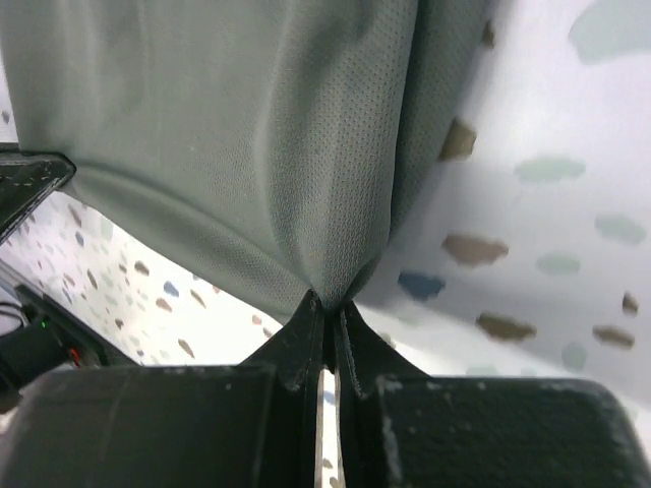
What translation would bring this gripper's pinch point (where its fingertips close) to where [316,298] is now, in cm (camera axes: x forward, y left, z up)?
(-1.8, 0.4, 0.2)

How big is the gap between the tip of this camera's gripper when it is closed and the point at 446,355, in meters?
0.052

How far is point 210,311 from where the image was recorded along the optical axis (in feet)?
0.836

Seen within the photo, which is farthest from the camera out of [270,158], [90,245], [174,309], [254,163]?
[90,245]

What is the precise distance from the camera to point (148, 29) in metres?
0.167

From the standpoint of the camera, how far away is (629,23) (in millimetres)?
86

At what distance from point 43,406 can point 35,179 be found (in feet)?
0.858

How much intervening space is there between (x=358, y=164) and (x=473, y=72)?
39mm

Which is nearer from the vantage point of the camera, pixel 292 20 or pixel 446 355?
pixel 292 20

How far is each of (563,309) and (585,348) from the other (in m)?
0.015

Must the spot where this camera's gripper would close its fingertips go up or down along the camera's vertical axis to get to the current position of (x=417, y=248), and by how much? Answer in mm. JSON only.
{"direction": "up", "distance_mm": 18}

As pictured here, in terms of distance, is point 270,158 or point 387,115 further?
point 270,158

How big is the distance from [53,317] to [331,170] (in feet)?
1.591

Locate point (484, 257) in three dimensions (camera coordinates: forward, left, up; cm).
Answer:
(13.0, -4.9, -0.2)

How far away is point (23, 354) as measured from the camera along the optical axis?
1.422ft

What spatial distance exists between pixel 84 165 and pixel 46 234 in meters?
0.193

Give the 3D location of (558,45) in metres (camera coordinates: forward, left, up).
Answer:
(0.094, -0.054, 0.049)

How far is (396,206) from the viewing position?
13.5cm

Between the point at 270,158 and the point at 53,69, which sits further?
the point at 53,69

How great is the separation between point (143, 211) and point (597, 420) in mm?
221

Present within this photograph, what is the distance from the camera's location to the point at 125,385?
3.3 centimetres

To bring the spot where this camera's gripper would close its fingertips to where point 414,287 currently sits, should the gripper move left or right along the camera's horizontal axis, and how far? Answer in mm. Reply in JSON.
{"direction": "right", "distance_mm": 32}

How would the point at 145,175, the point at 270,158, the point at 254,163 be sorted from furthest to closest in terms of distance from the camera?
the point at 145,175 → the point at 254,163 → the point at 270,158

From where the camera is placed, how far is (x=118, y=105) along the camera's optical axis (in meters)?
0.197

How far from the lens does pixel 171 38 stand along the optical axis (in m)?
0.161

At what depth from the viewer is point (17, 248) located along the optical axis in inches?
18.18

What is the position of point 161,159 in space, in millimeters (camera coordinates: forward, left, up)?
(192, 83, 44)
